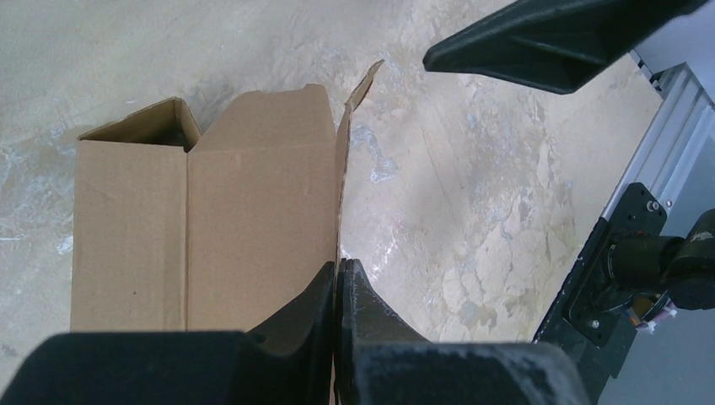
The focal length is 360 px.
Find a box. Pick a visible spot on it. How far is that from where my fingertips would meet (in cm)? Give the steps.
Where the fingertips would meet: at (343, 265), depth ≈ 14.8 cm
Box: at (206, 211), depth ≈ 19.2 cm
Forward = object depth - fingertip depth = 19.2 - 14.8 = 4.4 cm
Right of the fingertips ≈ -7.5 cm
Down from the fingertips ≈ -2.1 cm
Straight-line distance = sqrt(forward^2 + right^2 + down^2) = sqrt(4.4^2 + (-7.5)^2 + (-2.1)^2) = 8.9 cm
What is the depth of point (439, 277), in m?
0.35
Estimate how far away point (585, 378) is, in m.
0.41
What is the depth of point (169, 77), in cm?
27.9
